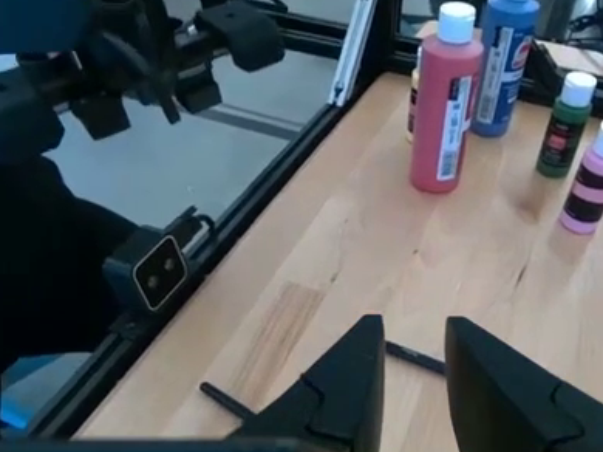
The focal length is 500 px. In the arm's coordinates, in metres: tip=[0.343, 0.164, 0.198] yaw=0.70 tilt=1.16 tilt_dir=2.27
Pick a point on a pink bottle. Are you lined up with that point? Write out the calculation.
Pink bottle: pixel (452, 47)
Spot straight below the gripper: below the image
Gap right in the image: about 0.052 m
Gap up in the image: about 0.325 m
Image right, in the arm's axes = (cos(yaw), sin(yaw)) = (cos(0.70), sin(0.70)) = (0.765, 0.644)
Image up, in the arm's axes = (-sin(yaw), cos(yaw)) = (-0.644, 0.765)
Move = gap right * image right + gap up * image up = 0.052 * (0.765, 0.644) + 0.325 * (-0.644, 0.765) = (-0.170, 0.282) m
New position = tip + move = (0.343, 0.164) + (-0.170, 0.282) = (0.173, 0.446) m
Length of the move = sqrt((-0.170)^2 + 0.282^2) = 0.329 m
Lined up (within 0.02 m)? 0.329 >= 0.02, so no
